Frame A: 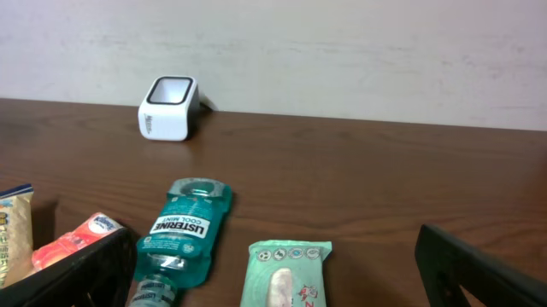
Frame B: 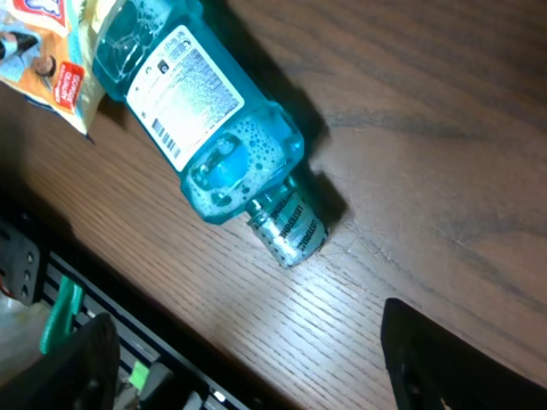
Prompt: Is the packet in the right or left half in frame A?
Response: left

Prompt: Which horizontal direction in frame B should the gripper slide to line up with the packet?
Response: left

